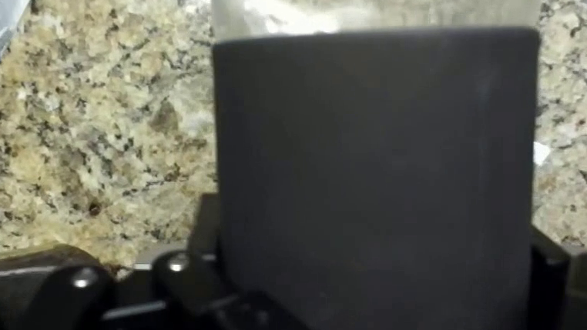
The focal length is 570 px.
(1) Please tell me the depth of point (290, 61) as seen from the camera. (in m) A rough figure will do.
Solution: 0.11 m
(2) depth from camera for point (38, 169)
(in m) A rough figure will do.
Solution: 0.30 m
(3) Can you tell if point (513, 46) is closer to the camera than point (149, 151)? Return a boolean.
Solution: true
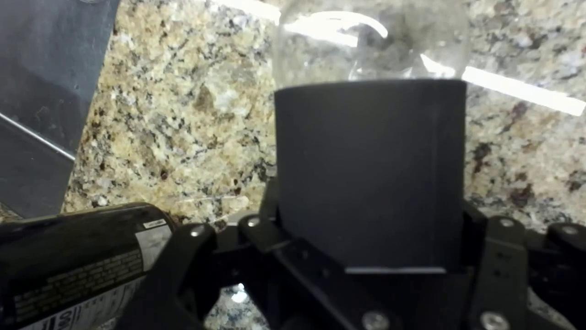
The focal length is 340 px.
(4) Please tell me the depth of point (373, 247) as seen from the camera. (in m) A rough figure will do.
Solution: 0.11 m
(5) depth from camera for point (381, 119)
(in m) A rough figure will do.
Solution: 0.10 m
(6) Can you tell if point (493, 43) is closer to the camera than point (427, 261)? Return a boolean.
Solution: false
